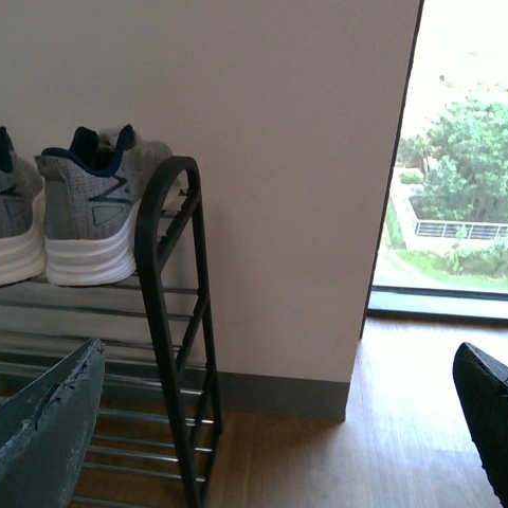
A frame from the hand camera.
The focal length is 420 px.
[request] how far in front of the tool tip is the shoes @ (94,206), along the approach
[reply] 25.0 cm
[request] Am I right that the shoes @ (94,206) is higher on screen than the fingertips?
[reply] Yes
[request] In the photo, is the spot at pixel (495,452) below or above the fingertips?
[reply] Below
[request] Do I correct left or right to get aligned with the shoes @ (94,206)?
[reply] Left
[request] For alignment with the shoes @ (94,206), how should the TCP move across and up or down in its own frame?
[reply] Left: 13.4 cm, down: 6.9 cm
